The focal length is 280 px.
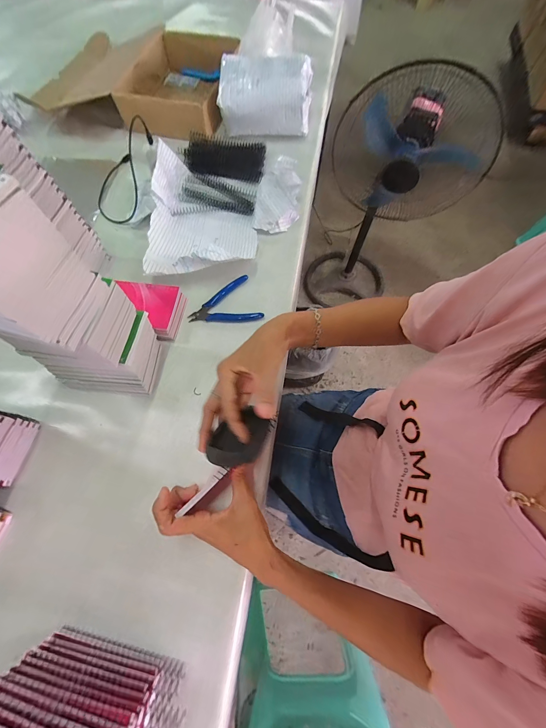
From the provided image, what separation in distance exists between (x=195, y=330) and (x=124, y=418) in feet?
0.571

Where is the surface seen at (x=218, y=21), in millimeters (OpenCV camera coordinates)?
(-166, -1011, 888)

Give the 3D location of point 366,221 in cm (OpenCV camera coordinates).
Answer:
(32.3, -49.5, 103.3)

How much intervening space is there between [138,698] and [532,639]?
1.089 feet

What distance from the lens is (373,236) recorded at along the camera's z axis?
1.411 metres

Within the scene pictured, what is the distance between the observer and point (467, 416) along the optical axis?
0.243 m

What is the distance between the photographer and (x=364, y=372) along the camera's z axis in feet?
4.119

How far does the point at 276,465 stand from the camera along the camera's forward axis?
0.569 metres

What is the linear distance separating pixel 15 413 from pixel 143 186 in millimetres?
458

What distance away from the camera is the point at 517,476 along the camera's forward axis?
19.4cm

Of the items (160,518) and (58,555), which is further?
(58,555)

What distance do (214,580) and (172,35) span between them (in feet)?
3.592

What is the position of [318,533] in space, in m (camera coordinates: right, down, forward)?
(0.073, 0.279, 0.451)

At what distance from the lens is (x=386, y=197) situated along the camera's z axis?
851 millimetres

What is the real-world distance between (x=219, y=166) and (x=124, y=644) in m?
0.774

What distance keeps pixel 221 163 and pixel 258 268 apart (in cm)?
25.2

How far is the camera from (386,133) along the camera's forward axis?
748mm

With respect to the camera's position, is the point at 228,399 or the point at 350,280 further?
the point at 350,280

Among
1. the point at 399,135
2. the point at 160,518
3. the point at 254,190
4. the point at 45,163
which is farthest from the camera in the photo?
the point at 399,135

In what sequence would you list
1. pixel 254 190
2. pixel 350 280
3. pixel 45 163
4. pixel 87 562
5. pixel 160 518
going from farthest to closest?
pixel 350 280 > pixel 45 163 > pixel 254 190 > pixel 87 562 > pixel 160 518

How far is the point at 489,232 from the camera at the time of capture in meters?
1.453

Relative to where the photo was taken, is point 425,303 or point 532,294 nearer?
point 532,294

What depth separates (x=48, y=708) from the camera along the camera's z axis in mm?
216
